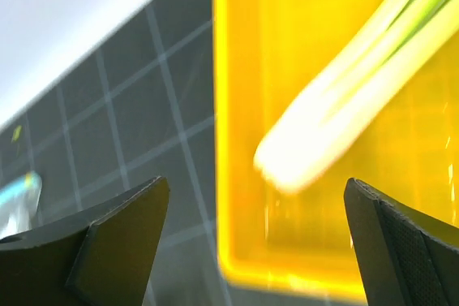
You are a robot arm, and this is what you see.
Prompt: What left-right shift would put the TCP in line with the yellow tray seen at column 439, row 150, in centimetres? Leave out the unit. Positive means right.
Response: 14.0

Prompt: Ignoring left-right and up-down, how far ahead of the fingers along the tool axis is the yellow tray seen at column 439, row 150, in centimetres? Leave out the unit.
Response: 7.4

